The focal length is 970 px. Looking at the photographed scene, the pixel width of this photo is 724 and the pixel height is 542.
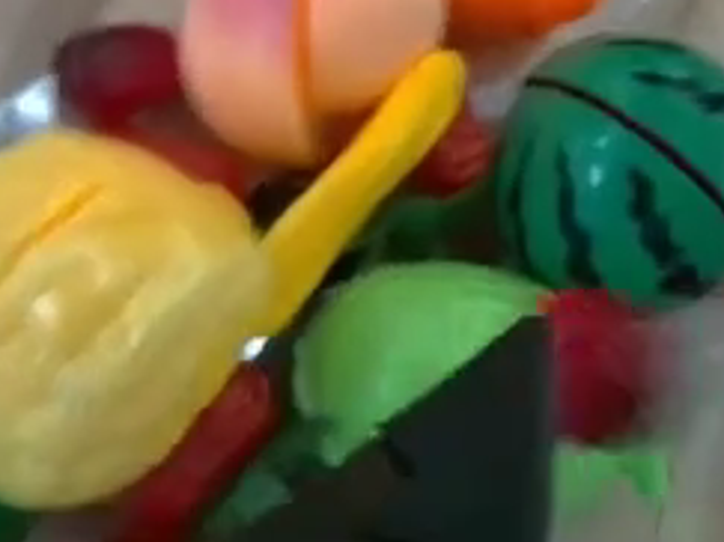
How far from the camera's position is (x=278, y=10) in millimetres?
180

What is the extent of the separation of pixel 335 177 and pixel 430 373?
4.0cm

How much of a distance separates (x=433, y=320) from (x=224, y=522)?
0.167 ft

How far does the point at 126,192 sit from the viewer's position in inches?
5.78

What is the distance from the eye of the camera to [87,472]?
0.15 metres

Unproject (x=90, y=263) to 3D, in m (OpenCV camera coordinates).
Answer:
(-0.035, -0.001, 0.141)

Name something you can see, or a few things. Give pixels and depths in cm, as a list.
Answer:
- striped melon ball (645, 177): 17.8 cm

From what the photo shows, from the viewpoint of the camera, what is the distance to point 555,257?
19.2 centimetres

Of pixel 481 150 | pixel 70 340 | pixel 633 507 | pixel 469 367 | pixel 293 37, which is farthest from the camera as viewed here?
pixel 633 507

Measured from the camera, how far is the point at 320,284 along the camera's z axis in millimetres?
197

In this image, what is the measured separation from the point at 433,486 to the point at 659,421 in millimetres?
187

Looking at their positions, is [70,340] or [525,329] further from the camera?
[70,340]

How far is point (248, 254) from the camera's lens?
0.15 m

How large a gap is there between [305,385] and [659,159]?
7.9 cm

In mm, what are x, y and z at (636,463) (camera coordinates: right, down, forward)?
(58, 41, 202)

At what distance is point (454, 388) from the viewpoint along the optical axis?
8.7cm

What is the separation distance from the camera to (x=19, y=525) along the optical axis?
16.8 cm

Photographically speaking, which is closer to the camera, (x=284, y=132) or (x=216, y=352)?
(x=216, y=352)
